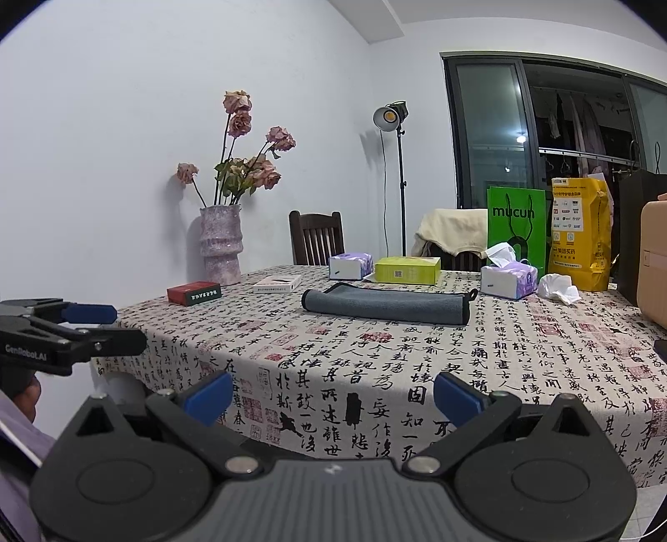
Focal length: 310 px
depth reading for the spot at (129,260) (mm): 714
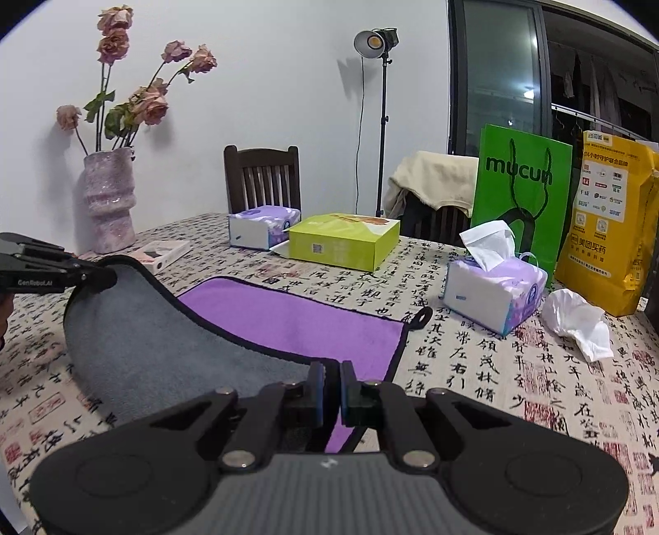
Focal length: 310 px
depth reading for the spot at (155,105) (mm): 434
